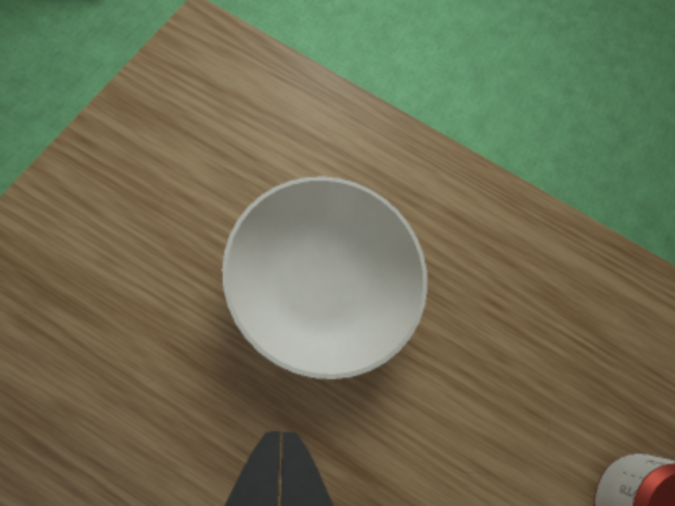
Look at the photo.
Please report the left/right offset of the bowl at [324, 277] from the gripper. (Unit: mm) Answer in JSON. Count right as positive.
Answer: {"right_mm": 31}
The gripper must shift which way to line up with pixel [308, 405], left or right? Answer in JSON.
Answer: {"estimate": "right"}
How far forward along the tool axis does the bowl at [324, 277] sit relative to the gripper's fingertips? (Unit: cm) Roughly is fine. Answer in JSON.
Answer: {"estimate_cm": 15}
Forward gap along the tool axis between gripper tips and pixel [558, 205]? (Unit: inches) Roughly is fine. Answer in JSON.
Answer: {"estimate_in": 8}
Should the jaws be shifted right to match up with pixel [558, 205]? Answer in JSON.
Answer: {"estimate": true}
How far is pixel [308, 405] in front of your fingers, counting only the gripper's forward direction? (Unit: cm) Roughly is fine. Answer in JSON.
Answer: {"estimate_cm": 12}
